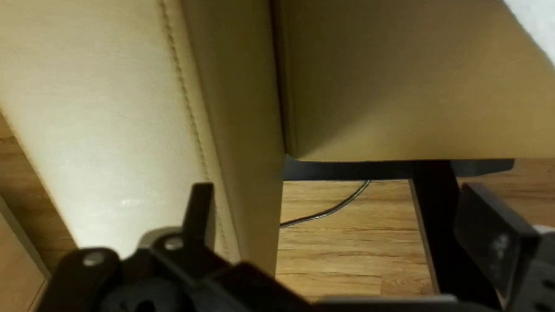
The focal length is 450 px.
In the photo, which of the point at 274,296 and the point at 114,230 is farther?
the point at 114,230

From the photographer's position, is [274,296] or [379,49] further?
[379,49]

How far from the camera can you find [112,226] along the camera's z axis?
0.242 m

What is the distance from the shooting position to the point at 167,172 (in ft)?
0.696

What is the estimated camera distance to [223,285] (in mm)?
91

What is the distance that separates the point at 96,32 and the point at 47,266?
1489 mm

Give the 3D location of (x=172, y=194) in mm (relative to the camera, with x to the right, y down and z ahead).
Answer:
(-52, 19, 221)

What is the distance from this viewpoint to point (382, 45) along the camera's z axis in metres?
0.402

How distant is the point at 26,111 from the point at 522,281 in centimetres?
19.8

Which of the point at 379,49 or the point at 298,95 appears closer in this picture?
the point at 379,49

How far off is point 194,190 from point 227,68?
0.290 ft

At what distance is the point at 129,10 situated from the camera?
6.49 inches

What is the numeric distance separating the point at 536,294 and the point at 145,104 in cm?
15.4

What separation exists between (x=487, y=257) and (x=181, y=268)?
9.6 centimetres

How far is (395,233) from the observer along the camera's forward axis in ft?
4.123

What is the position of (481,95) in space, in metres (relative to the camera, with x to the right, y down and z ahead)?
(0.185, -0.055, 0.420)

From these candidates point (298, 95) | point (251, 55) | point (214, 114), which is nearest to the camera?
point (214, 114)

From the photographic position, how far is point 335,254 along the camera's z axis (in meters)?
1.323

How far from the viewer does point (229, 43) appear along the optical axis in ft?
0.744

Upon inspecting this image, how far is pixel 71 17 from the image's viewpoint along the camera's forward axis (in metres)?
0.168

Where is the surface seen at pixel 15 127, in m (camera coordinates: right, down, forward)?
(-0.122, -0.013, 0.204)

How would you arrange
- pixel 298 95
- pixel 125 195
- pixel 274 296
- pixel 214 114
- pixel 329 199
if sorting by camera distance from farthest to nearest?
pixel 329 199, pixel 298 95, pixel 125 195, pixel 214 114, pixel 274 296

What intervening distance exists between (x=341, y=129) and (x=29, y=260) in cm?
119.7
